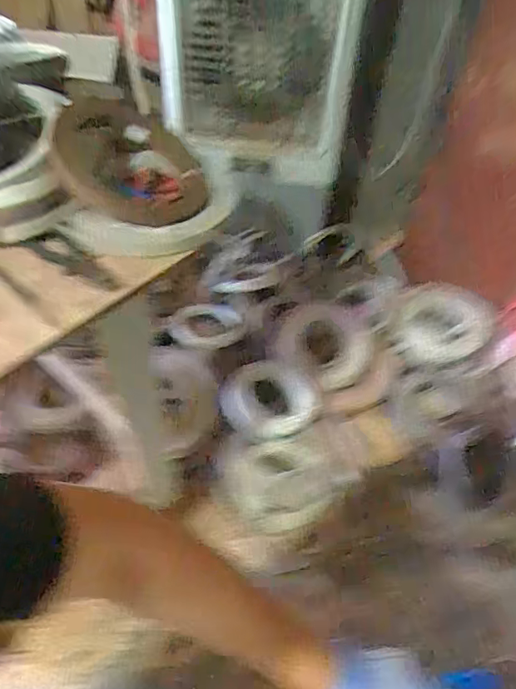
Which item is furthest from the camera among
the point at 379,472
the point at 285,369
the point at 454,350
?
the point at 454,350

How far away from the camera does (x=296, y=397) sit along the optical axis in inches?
65.85

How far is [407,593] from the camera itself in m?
1.361

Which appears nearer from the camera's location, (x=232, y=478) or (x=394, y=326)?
(x=232, y=478)

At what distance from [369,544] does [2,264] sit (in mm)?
1178

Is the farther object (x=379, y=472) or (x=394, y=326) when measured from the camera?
(x=394, y=326)

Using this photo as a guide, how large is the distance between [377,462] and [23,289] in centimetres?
119.0

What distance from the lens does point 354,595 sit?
135.2cm

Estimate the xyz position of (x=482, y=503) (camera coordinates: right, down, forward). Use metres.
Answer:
(0.652, 0.461, 1.499)

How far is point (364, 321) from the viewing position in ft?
6.877

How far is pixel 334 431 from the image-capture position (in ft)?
5.335

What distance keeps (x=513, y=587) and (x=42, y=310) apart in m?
1.374

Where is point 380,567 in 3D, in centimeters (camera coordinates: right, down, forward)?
(33.5, 60.7, 140.4)

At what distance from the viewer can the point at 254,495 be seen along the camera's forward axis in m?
1.430

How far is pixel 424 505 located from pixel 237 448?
573mm

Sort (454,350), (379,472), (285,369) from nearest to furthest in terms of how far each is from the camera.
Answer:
1. (379,472)
2. (285,369)
3. (454,350)

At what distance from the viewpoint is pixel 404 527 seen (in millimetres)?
1478

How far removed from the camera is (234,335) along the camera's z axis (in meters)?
1.879

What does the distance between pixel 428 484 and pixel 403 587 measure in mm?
304

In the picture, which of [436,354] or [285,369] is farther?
[436,354]

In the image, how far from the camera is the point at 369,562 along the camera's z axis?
1.410 metres

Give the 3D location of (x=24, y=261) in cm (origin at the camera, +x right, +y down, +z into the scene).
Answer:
(-34.2, -12.1, 75.8)

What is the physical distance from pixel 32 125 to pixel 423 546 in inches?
54.45
